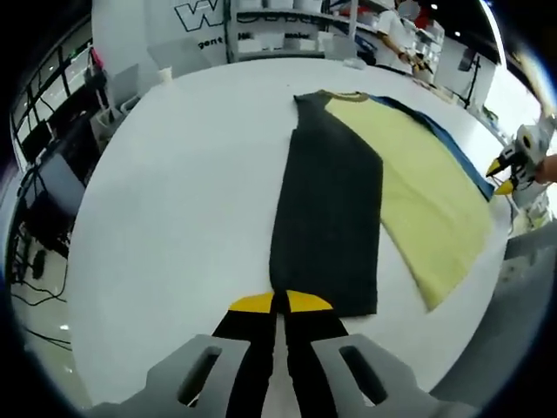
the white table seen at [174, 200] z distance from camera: 18cm
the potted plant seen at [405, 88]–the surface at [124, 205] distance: potted plant not found
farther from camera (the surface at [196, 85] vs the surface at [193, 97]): the surface at [196, 85]
